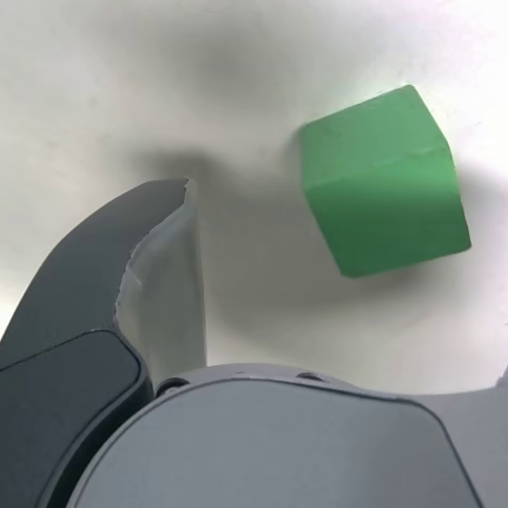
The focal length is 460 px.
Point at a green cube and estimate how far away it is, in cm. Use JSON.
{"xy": [382, 180], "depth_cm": 12.6}
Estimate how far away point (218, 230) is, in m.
0.198
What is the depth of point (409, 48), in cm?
14.1
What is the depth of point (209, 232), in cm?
19.9
